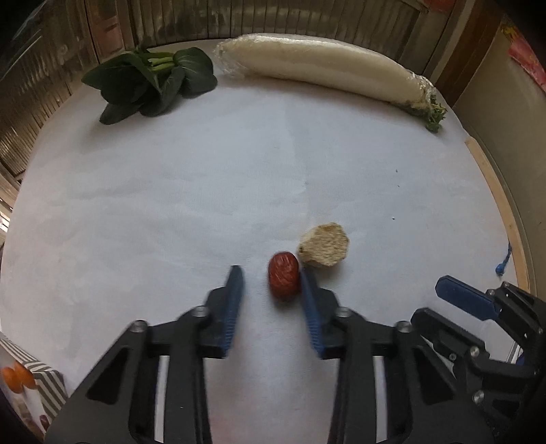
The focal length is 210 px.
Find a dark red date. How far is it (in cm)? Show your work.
Location: (284, 281)
Edges: (267, 276), (299, 276)
Size in the image = 299 − 267 = 32 px
Real size ≈ 1.9 cm
Distance from the camera = focal length × real size / size in the image = 210 × 1.9 / 32 = 12.5 cm
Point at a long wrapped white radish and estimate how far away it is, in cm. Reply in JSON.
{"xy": [324, 72], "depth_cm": 20.0}
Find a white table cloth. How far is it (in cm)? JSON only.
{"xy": [205, 191], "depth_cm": 15.0}
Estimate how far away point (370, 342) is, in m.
0.06
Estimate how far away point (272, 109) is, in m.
0.20
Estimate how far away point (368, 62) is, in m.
0.18
